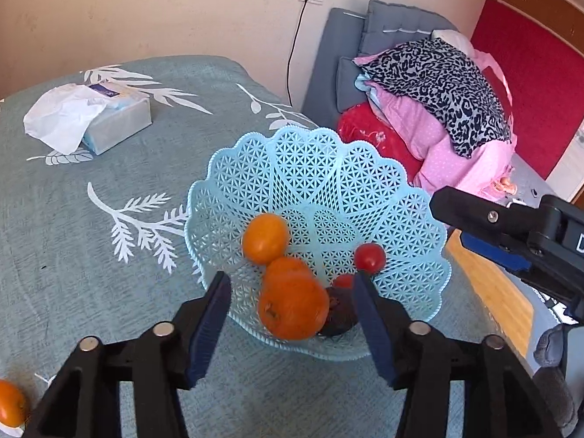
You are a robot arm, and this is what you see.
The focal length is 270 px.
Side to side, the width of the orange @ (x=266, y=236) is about 0.03 metres.
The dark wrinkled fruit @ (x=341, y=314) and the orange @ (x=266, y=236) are 0.08 metres apart.
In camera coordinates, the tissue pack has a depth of 0.26 metres.
